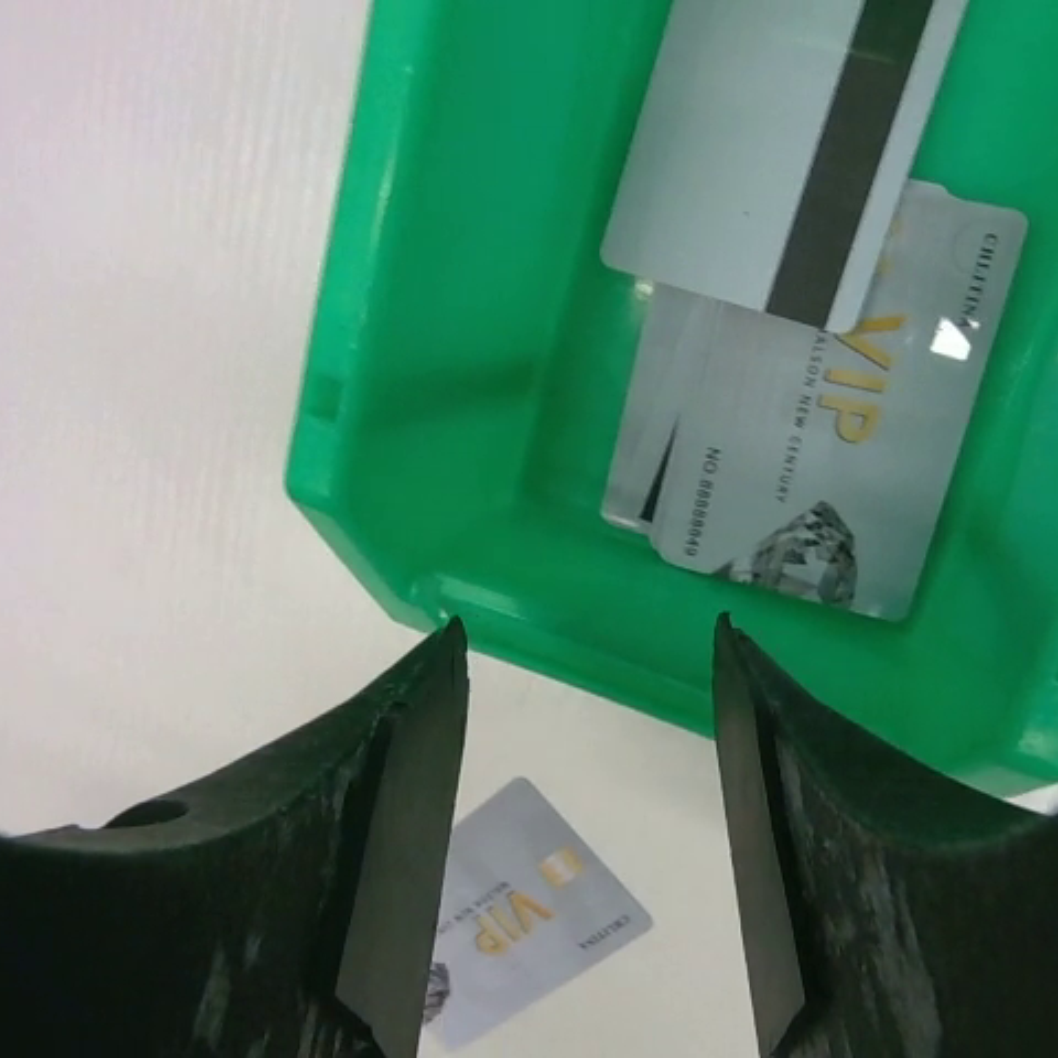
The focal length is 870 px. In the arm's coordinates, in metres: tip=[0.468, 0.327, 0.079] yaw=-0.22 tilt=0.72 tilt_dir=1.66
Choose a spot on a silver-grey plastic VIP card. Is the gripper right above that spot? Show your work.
Silver-grey plastic VIP card: at (536, 913)
Where the gripper would land: (617, 616)
Error right in the picture ≈ -0.036 m
Error up in the picture ≈ -0.099 m
Picture right, in the arm's axes = (cos(yaw), sin(yaw)) = (cos(-0.22), sin(-0.22)) = (0.976, -0.218)
Picture up, in the arm's axes = (-sin(yaw), cos(yaw)) = (0.218, 0.976)
Move = error right * picture right + error up * picture up = -0.036 * (0.976, -0.218) + (-0.099) * (0.218, 0.976) = (-0.057, -0.089) m
New position = tip + move = (0.468, 0.327) + (-0.057, -0.089) = (0.411, 0.238) m
Distance to move = sqrt((-0.057)^2 + (-0.089)^2) = 0.106 m
Lined up (within 0.02 m)? 0.106 >= 0.02, so no
